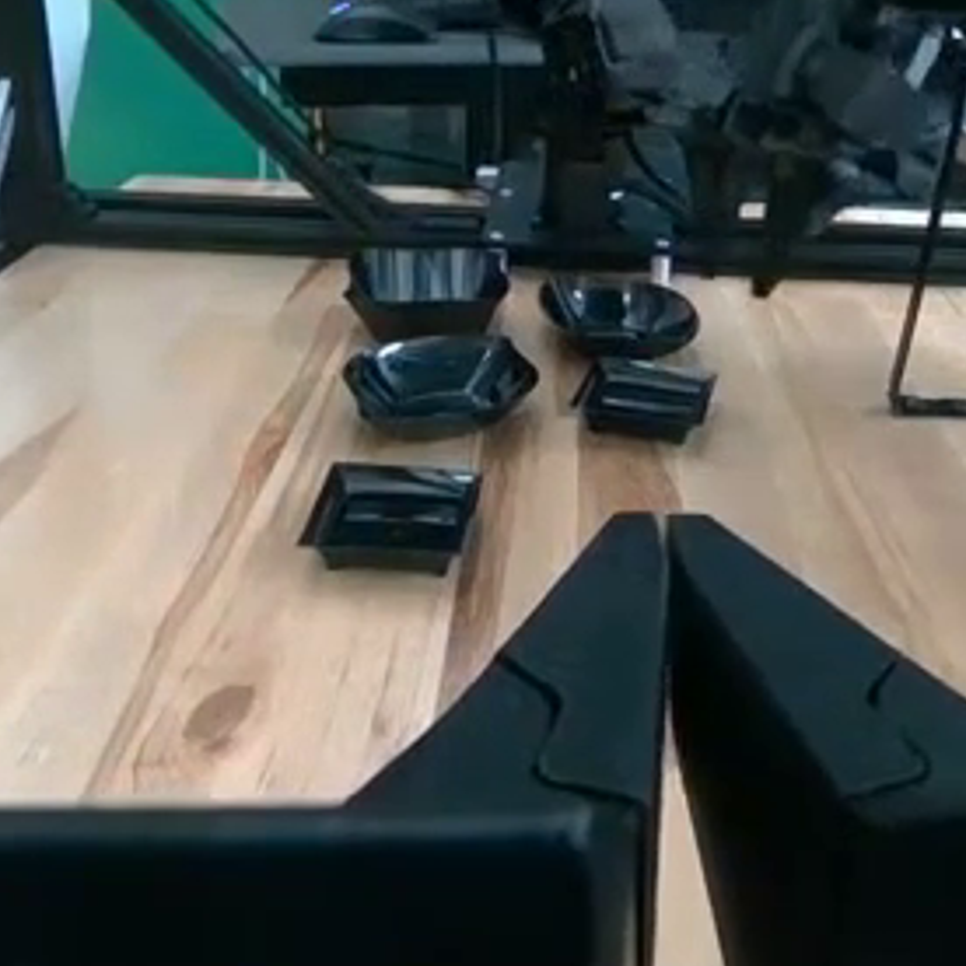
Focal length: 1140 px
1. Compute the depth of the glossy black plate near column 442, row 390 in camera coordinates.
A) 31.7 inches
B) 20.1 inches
B) 20.1 inches
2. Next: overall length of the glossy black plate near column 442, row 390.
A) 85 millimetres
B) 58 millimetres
A) 85 millimetres
